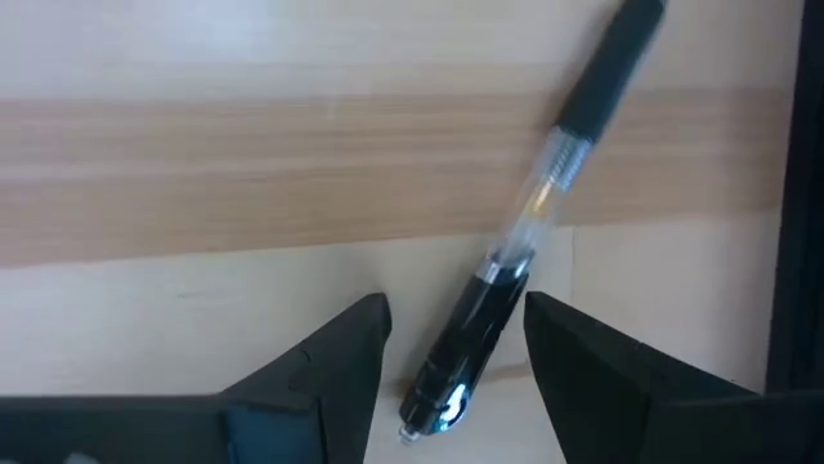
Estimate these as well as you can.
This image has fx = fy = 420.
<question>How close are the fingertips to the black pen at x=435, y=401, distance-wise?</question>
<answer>2.4 centimeters</answer>
